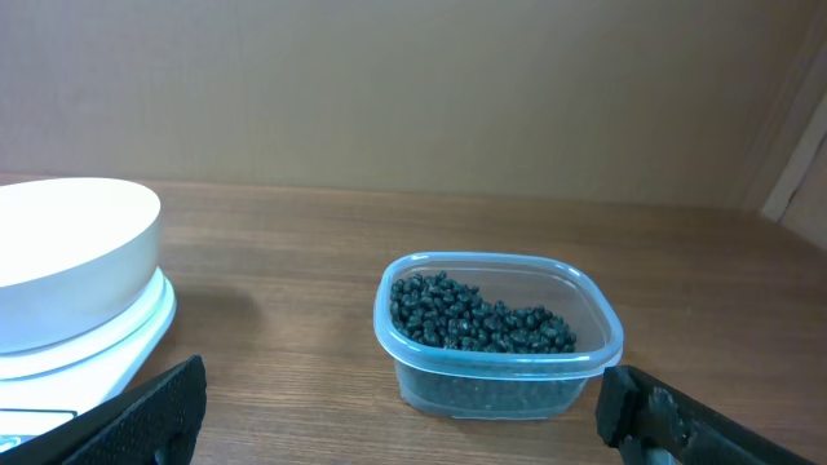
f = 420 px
Along where the gripper points, the separation between its tips and the white scale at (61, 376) is five inches.
The left/right gap between the gripper fingers and the white bowl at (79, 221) measures eleven inches to the left.
Relative to the jaws, the side-to-side position of the white scale is nine inches to the left.
The approach depth from the fingertips to the white bowl is about ten inches.
